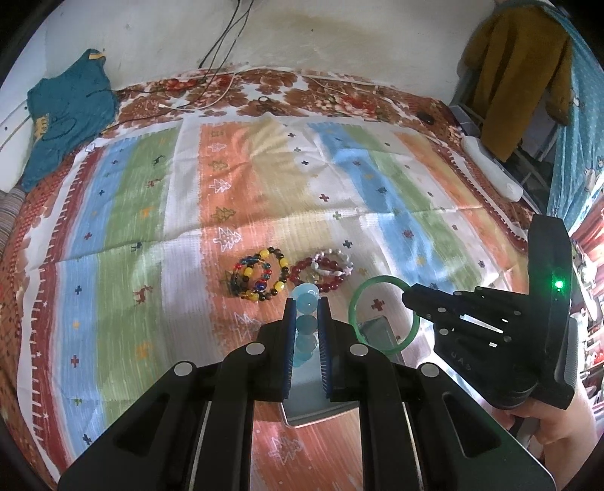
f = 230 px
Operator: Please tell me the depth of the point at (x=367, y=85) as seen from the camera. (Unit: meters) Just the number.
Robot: 0.839
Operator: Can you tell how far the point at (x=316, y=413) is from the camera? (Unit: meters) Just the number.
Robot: 0.221
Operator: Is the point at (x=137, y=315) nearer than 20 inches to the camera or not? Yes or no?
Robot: yes
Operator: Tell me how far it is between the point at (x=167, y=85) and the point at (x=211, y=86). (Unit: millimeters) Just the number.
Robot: 184
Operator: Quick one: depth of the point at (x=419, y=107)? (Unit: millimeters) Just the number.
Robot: 876
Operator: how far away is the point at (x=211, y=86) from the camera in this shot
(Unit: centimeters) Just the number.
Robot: 63.1
